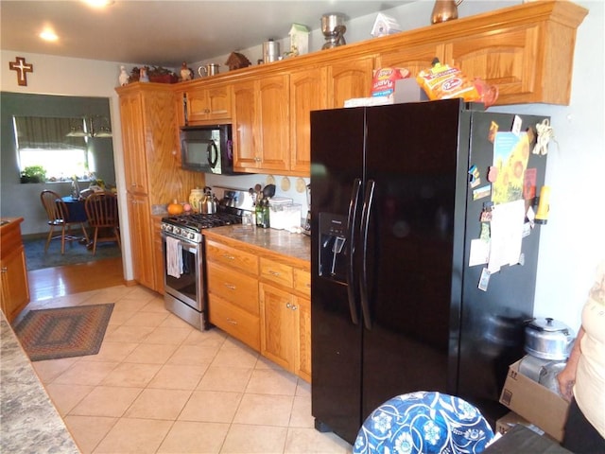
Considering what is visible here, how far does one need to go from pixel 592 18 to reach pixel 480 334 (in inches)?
57.9

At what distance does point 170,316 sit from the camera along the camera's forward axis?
4117mm

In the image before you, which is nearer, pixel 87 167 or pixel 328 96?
pixel 328 96

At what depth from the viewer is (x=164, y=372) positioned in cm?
310

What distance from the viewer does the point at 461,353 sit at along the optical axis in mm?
1824

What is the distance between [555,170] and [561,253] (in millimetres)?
410

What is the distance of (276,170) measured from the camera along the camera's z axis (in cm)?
323

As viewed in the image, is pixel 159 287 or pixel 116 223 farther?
pixel 116 223

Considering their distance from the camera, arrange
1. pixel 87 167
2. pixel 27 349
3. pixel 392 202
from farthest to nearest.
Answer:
pixel 87 167 → pixel 27 349 → pixel 392 202

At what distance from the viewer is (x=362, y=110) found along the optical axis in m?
1.95

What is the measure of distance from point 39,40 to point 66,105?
4628 mm

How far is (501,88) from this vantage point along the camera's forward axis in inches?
75.6

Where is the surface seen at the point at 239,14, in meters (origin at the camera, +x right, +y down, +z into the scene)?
(-0.42, -1.42, 2.91)

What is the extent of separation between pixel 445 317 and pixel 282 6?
2126mm

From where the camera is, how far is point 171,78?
4.35 metres

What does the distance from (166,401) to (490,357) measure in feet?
6.37

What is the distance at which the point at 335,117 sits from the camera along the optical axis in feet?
6.82

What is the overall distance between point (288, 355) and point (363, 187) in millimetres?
1446

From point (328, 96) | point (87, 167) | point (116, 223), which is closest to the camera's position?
point (328, 96)

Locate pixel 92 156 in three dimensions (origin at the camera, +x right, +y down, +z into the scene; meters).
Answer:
(-3.94, -1.32, 8.15)

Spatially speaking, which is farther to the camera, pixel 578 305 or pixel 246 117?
pixel 246 117

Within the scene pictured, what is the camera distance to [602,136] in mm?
1942

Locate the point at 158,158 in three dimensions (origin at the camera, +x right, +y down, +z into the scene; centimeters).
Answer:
(-146, -70, 441)
